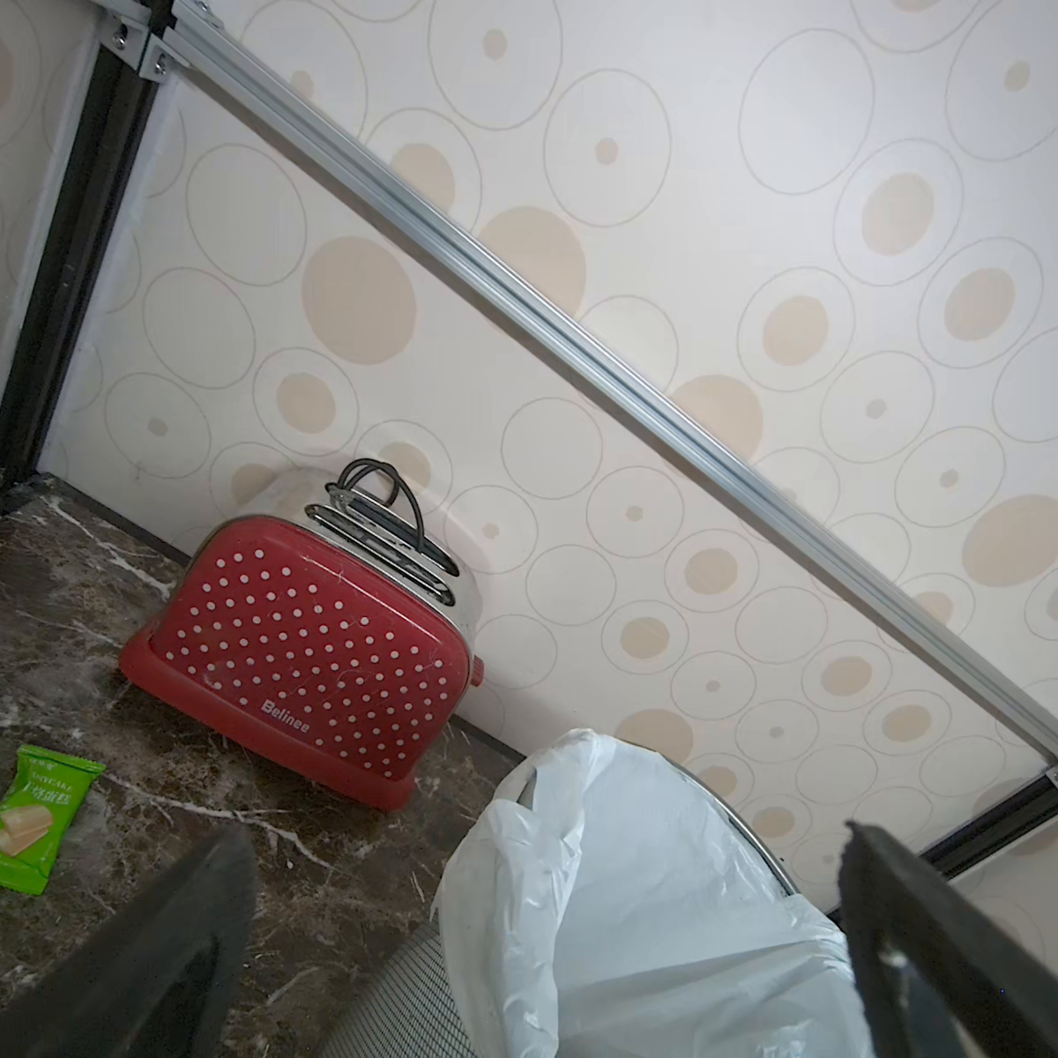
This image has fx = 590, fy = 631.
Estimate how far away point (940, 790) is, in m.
0.79
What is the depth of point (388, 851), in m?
0.55
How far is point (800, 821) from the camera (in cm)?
83.0
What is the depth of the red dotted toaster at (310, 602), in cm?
47.5
